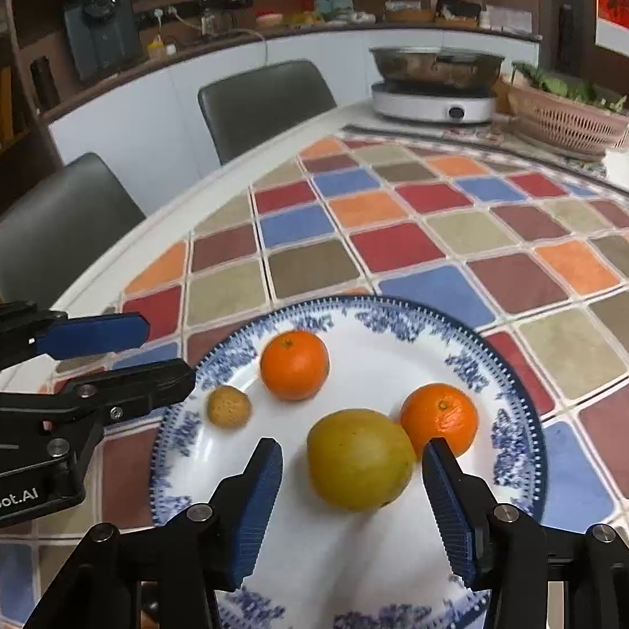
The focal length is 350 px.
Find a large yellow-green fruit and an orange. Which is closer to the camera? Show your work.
Large yellow-green fruit: at (361, 454), depth ≈ 13.6 cm
Orange: at (294, 359), depth ≈ 18.7 cm
Compare the depths: 13.6 < 18.7
Answer: large yellow-green fruit
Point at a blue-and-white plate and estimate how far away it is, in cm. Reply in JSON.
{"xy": [341, 587], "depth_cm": 13.6}
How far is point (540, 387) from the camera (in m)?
0.195
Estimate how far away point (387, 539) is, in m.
0.151
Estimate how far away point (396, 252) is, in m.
0.286
